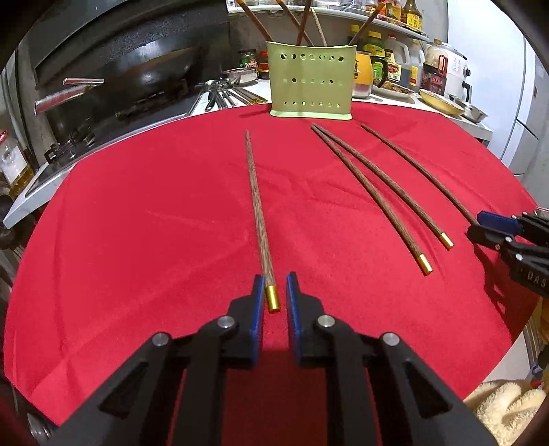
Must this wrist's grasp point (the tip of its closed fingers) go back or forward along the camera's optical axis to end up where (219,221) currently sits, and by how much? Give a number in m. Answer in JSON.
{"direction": "forward", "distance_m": 0.040}

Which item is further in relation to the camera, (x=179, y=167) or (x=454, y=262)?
(x=179, y=167)

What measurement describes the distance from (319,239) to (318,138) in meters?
0.167

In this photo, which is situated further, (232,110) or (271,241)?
(232,110)

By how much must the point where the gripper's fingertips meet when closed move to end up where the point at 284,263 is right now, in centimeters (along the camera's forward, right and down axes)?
(1.2, 0.7, -1.3)

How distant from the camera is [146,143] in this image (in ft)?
0.980

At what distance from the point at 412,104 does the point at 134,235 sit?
720 millimetres

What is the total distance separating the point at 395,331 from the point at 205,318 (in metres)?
0.119

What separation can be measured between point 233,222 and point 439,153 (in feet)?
1.084

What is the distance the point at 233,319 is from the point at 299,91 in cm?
33.2

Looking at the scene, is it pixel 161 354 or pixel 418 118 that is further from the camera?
pixel 418 118

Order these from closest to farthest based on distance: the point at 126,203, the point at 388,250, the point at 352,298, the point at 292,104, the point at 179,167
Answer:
the point at 352,298, the point at 388,250, the point at 126,203, the point at 179,167, the point at 292,104

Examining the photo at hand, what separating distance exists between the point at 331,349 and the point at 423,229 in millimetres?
151

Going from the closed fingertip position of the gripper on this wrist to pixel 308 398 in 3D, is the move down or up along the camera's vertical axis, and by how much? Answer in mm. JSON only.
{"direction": "down", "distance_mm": 55}

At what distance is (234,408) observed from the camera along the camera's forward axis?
0.273 feet

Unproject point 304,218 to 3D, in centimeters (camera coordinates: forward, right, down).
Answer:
(16.8, 2.5, -1.0)

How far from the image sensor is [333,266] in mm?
139

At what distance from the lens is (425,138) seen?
277 millimetres

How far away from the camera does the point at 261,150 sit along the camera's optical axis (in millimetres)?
241

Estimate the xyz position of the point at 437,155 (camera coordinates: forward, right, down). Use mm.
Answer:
(239, 252, -116)

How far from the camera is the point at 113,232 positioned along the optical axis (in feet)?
0.557

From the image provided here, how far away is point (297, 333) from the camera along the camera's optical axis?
0.227 ft

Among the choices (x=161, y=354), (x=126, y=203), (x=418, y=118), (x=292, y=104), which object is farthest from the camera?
(x=418, y=118)

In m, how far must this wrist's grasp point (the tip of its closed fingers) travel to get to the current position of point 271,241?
0.037

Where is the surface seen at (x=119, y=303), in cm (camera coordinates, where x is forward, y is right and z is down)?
(12.4, -11.8, 5.5)

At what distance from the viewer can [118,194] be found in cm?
21.1

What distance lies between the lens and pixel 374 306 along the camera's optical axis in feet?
0.386
